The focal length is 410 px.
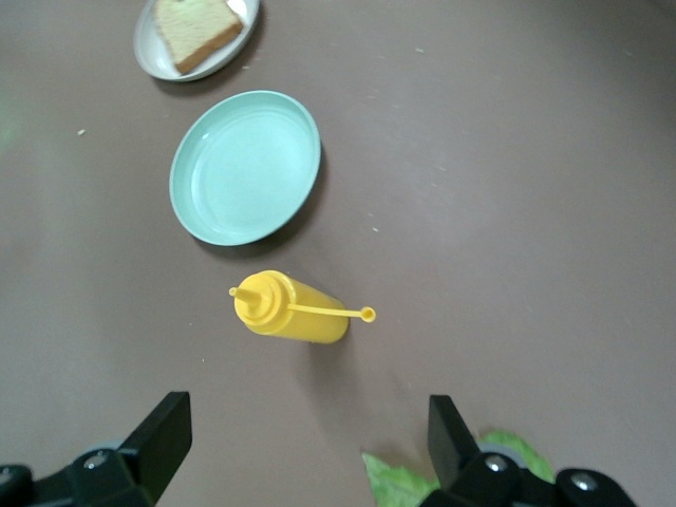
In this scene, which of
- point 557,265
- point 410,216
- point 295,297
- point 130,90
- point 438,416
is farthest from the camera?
point 130,90

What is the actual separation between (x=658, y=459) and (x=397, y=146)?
36.3cm

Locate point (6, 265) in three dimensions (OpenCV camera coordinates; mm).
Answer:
(-491, 15, 595)

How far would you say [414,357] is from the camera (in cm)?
39.1

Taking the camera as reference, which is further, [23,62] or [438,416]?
[23,62]

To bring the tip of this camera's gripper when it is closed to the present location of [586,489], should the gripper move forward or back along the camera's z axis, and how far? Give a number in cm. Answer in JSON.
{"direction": "back", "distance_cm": 7.2}

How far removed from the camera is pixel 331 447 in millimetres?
393

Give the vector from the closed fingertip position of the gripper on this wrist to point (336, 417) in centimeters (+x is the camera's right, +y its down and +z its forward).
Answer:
(0.7, 9.9, 23.5)

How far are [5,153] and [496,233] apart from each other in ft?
2.503

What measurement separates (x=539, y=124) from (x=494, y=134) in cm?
4.3

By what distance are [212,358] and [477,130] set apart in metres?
0.380

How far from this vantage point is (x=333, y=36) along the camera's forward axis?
0.521m

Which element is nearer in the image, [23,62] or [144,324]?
[144,324]

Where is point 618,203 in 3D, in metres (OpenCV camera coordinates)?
(0.254, -0.048, 0.371)

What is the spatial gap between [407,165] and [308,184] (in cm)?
10.9

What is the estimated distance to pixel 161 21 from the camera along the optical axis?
1.949ft

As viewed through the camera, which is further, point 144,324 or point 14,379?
point 14,379

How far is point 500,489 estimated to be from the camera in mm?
95

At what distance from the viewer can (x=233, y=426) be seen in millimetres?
428

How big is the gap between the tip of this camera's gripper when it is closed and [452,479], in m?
0.065

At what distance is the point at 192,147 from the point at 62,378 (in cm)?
33.6

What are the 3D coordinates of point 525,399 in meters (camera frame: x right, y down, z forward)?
(0.161, 0.126, 0.354)

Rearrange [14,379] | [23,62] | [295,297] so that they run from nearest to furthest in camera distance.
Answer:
[295,297] < [14,379] < [23,62]

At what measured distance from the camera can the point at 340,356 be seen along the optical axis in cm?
41.3

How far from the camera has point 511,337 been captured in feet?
1.213

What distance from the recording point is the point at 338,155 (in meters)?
0.473

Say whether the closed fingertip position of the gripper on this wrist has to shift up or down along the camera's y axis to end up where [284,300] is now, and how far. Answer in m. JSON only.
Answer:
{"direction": "up", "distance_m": 0.028}
